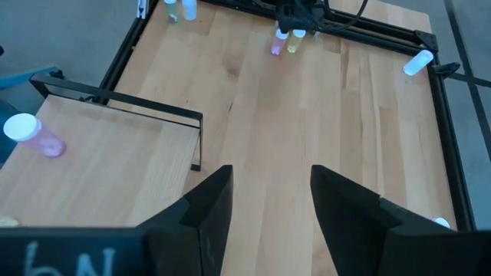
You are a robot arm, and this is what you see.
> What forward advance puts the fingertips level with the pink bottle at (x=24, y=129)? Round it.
12 cm.
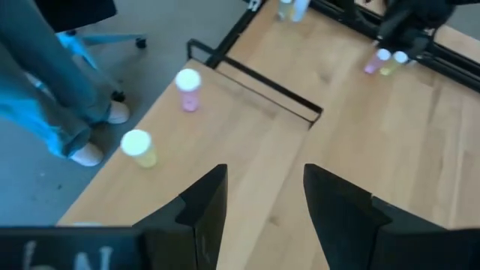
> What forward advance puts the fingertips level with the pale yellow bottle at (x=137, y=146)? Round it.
11 cm.
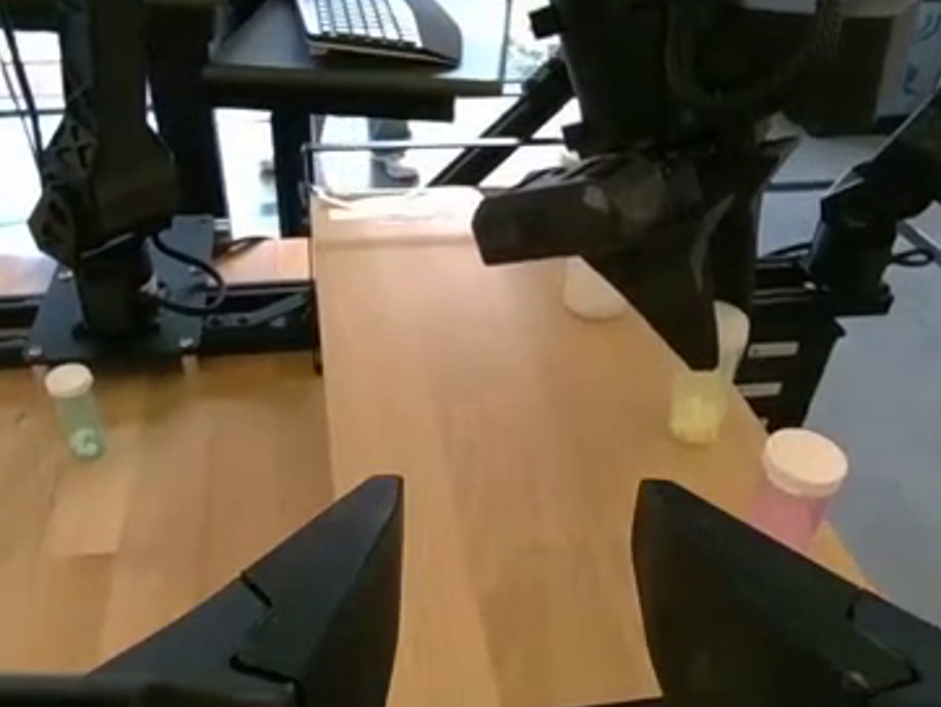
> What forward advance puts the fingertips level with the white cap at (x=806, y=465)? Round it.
16 cm.
